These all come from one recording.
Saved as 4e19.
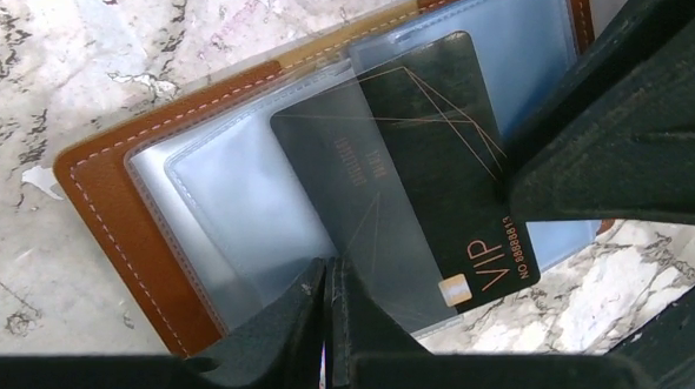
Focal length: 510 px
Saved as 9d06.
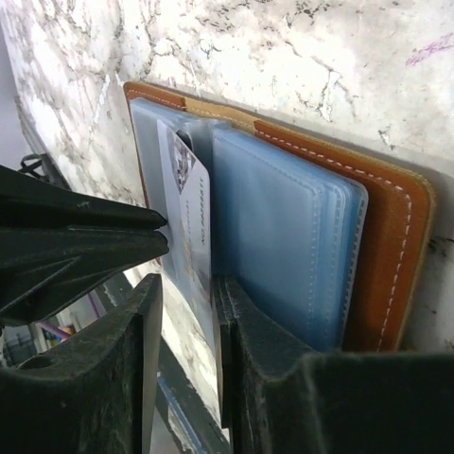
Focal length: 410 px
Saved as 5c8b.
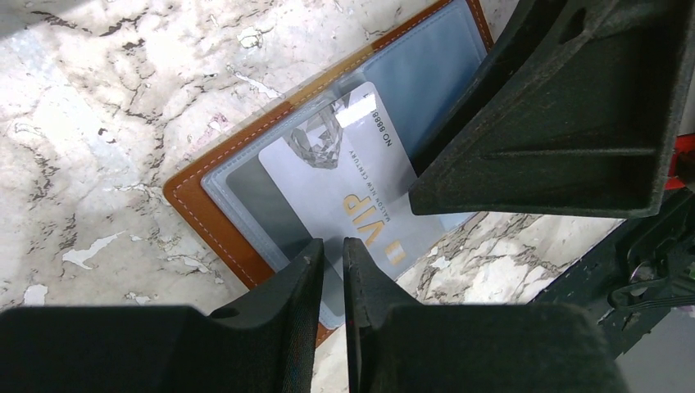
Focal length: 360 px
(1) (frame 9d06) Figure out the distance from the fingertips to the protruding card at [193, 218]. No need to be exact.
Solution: The fingertips are 2 centimetres from the protruding card at [193, 218].
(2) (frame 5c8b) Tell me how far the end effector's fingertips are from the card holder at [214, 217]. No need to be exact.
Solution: Estimated at 5 centimetres.
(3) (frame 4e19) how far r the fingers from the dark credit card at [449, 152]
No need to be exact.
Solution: I estimate 5 centimetres.
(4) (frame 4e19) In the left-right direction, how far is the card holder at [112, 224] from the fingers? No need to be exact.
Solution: 5 centimetres left, roughly.
